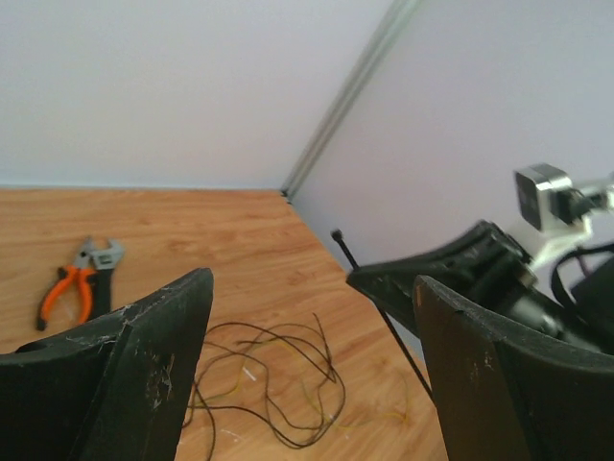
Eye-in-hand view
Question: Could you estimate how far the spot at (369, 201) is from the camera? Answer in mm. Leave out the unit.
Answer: 905

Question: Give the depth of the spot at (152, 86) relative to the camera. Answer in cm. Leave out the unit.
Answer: 60.7

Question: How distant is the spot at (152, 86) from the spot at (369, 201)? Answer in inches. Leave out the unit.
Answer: 20.6

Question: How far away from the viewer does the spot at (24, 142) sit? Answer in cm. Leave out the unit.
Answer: 54.7

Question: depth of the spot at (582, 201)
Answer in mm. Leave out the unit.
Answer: 246

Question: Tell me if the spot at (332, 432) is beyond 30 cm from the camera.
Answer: yes

